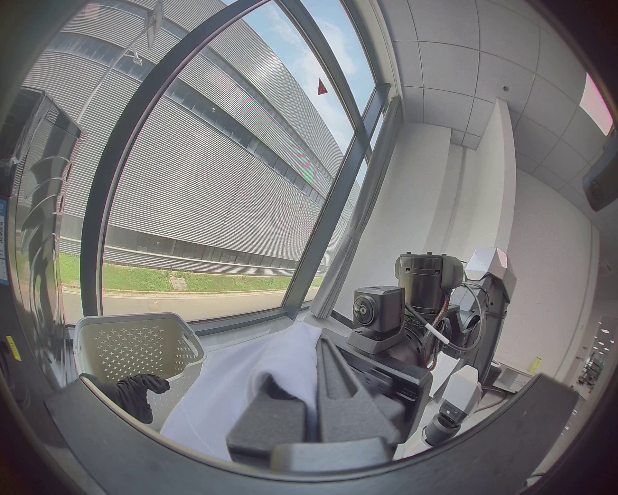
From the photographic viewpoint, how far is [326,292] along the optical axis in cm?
161.6

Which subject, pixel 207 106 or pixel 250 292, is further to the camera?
pixel 250 292

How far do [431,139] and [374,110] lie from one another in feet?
2.810

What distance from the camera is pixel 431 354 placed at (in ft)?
0.418

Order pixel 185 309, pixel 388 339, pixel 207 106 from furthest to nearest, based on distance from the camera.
pixel 185 309 → pixel 207 106 → pixel 388 339

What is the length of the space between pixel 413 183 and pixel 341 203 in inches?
38.93

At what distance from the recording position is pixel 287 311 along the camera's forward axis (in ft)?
4.935

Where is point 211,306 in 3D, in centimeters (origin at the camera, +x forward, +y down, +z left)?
(89.7, 35.7, 57.5)

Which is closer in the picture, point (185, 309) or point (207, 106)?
point (207, 106)

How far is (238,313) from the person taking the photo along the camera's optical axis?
3.579 feet

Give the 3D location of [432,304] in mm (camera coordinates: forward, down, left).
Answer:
(150, 61, -134)

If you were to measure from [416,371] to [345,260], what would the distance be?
1561mm

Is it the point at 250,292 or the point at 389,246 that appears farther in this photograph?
the point at 389,246

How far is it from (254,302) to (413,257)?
1208 mm

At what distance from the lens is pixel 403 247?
1621 millimetres

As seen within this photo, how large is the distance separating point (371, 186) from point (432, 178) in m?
0.790

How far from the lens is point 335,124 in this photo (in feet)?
3.811

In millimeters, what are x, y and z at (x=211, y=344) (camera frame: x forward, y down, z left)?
(785, 548, 537)

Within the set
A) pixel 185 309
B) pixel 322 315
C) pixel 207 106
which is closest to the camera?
pixel 207 106

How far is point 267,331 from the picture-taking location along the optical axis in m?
1.152

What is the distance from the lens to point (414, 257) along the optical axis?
171 mm

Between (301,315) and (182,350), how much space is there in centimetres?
127.9

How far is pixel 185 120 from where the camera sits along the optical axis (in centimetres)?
47.0
